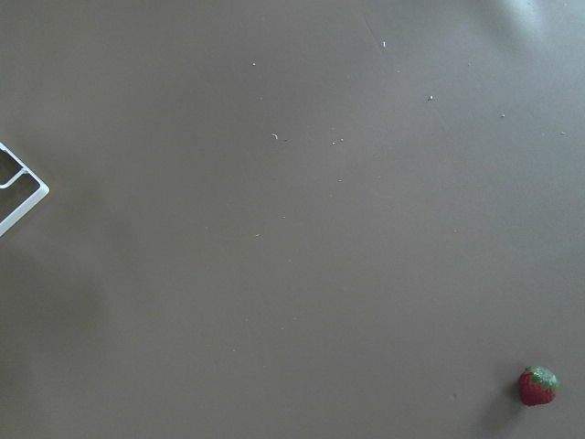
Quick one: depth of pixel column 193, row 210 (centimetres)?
41.0 cm
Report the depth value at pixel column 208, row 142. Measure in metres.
0.427 m
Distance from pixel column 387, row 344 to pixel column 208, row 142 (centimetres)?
26.1 cm
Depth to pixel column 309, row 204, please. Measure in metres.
0.420 m
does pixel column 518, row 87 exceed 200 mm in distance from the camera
yep
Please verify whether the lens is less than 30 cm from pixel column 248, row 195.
nope
